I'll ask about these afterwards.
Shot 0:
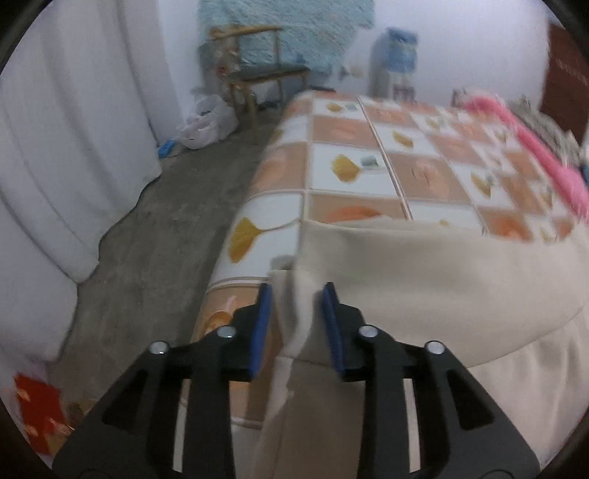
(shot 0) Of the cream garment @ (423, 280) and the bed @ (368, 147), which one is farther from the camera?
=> That would be the bed.
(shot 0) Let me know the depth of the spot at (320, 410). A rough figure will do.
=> About 92 millimetres.
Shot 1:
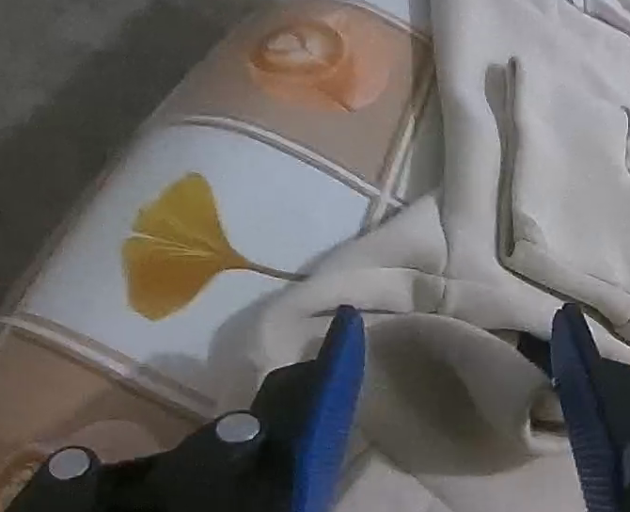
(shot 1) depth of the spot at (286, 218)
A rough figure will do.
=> I'd estimate 192 millimetres.
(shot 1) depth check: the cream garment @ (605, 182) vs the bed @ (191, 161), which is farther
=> Farther: the cream garment
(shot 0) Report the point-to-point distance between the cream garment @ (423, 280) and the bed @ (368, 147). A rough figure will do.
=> They're about 220 millimetres apart.
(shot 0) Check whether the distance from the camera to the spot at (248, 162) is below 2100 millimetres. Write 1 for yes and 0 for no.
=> 1
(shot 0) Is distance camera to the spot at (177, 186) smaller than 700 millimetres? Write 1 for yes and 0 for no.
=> 0
